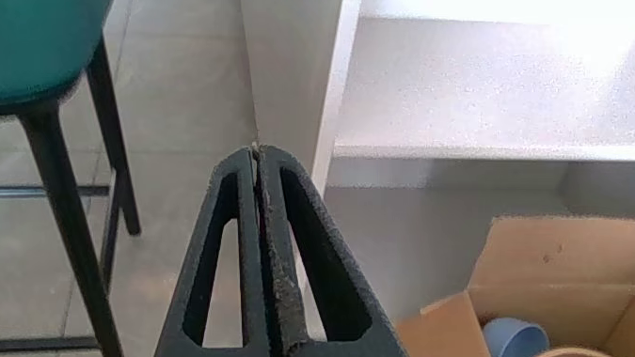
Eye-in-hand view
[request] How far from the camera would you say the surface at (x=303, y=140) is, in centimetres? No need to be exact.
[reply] Looks like 78 cm.
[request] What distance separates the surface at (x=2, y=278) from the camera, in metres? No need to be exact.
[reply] It's roughly 1.03 m from the lens.
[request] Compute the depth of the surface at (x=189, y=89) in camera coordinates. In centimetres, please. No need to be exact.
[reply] The surface at (x=189, y=89) sits about 161 cm away.
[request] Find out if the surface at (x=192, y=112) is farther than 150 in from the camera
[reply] No.
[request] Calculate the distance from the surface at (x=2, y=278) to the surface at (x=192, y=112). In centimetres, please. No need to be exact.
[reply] About 67 cm apart.
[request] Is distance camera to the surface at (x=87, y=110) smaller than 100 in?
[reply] Yes.
